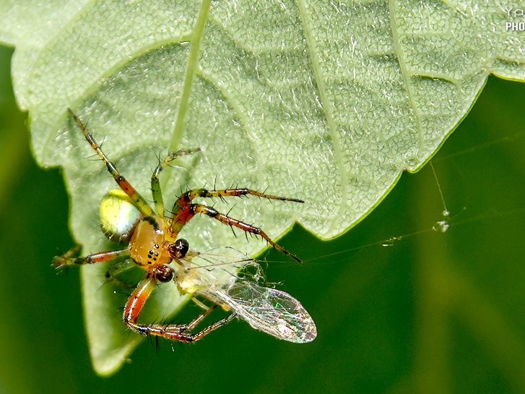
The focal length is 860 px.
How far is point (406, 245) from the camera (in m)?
0.044
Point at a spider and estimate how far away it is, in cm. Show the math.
Position in the image: (186, 262)
Opposite edges: (69, 113), (310, 340)
Apparent size = √((310 − 69)² + (340 − 113)²) = 331 px
True size ≈ 1.5 cm
Distance = focal length × true size ÷ apparent size = 860 × 1.5 ÷ 331 = 3.9 cm
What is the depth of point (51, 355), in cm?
4.7
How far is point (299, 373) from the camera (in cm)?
4.5
